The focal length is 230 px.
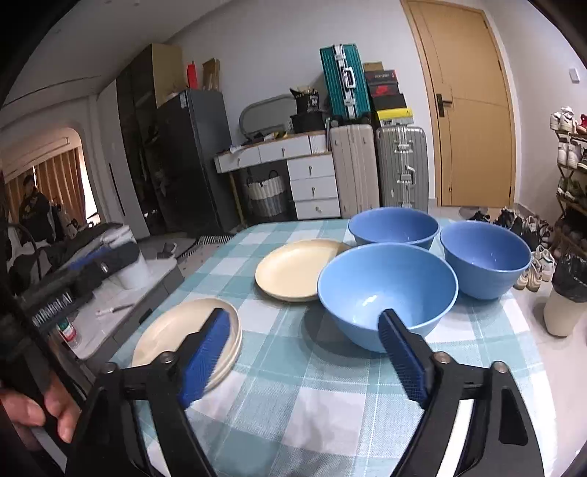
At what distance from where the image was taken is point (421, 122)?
148.1cm

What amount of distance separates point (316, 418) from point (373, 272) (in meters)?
0.21

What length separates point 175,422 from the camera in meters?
0.04

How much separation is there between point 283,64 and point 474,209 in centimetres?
221.0

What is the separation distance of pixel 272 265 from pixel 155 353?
0.29 m

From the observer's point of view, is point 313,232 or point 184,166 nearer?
point 313,232

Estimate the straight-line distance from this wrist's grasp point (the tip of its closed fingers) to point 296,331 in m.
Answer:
0.20

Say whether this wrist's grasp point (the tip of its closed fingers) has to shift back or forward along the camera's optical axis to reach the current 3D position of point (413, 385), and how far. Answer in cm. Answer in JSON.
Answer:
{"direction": "back", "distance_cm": 6.6}

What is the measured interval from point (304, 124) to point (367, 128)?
450 millimetres

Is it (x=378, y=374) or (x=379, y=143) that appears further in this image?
(x=379, y=143)

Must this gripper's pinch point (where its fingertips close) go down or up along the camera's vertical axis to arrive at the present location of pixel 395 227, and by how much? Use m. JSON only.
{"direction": "up", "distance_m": 0.091}

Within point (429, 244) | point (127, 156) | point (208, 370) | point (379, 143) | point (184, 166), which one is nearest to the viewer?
point (208, 370)

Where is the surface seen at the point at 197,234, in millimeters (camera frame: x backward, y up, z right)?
(-2095, 203, -1067)

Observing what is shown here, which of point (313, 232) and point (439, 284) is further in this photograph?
point (313, 232)

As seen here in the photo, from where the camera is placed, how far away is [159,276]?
725 mm

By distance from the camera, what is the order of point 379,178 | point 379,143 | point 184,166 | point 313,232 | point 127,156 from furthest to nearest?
1. point 127,156
2. point 184,166
3. point 379,178
4. point 379,143
5. point 313,232

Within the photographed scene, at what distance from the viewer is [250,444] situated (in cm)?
16.7

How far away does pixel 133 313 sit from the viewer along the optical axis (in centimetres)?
57.1

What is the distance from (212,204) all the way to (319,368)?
1.88 m

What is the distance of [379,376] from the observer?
22.1cm

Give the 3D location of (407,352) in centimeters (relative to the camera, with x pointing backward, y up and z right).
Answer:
(-7.3, -3.7, 3.9)

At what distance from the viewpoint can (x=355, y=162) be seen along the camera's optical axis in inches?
54.97

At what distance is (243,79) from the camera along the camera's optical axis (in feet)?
5.37

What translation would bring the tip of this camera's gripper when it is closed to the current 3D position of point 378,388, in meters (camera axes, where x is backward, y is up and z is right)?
(-0.079, -0.112, 0.082)

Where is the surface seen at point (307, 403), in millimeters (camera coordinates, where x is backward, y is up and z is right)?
(-209, -164, 4)

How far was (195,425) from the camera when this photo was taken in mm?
185

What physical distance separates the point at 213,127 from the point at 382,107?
1.45 meters
